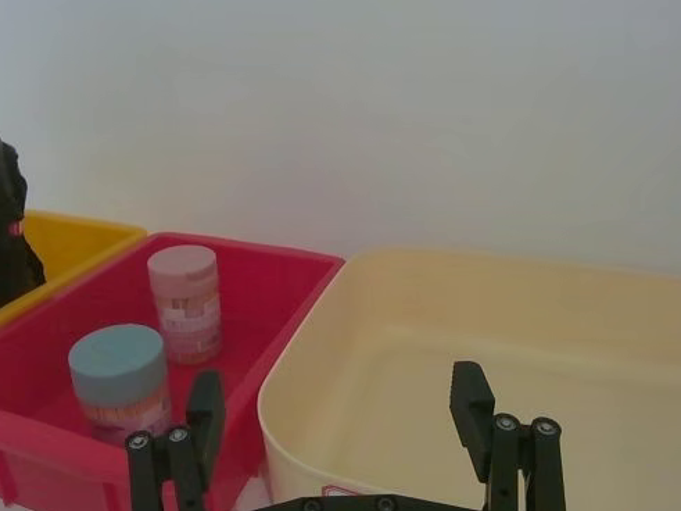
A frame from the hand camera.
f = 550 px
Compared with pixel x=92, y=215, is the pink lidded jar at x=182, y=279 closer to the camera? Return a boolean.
true
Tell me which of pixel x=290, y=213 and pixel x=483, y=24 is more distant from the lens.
pixel x=290, y=213
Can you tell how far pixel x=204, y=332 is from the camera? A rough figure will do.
~401 millimetres
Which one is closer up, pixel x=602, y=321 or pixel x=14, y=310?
pixel x=14, y=310
